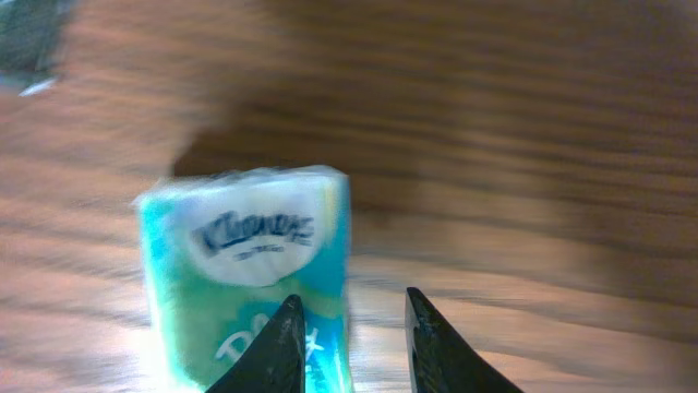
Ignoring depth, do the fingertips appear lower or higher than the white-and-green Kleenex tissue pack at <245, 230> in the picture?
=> Lower
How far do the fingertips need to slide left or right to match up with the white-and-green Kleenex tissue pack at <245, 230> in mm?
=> Left by 23 mm
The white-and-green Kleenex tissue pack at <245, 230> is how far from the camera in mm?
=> Roughly 83 mm
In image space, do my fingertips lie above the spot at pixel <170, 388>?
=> Yes
